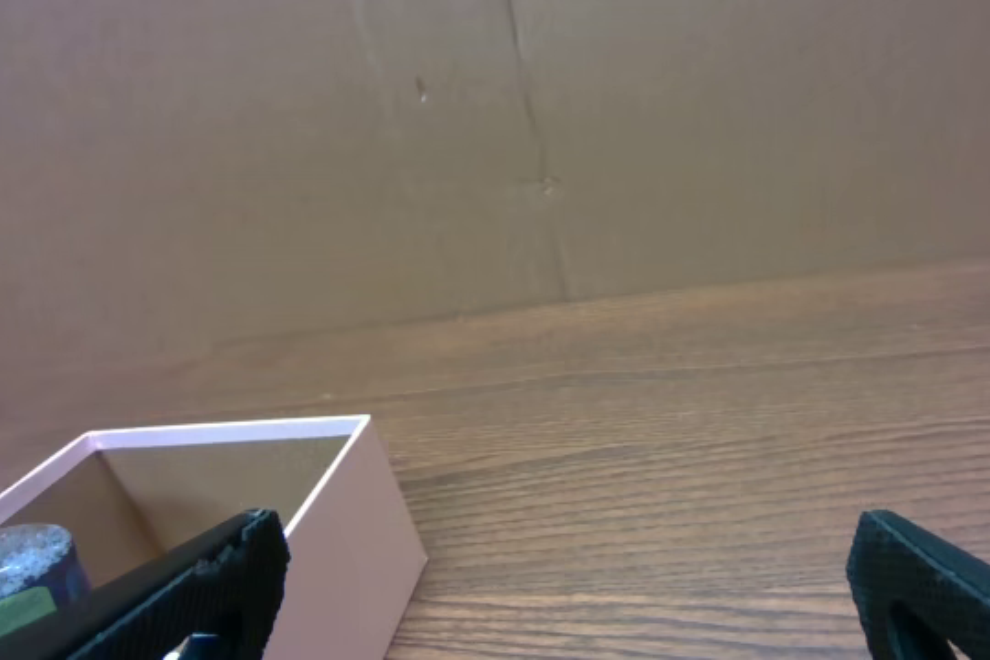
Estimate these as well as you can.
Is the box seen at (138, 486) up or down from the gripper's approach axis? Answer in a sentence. Move down.
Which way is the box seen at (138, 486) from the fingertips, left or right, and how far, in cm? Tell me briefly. 25.1cm left, approximately.
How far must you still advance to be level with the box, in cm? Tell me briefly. About 20.5cm, forward only.
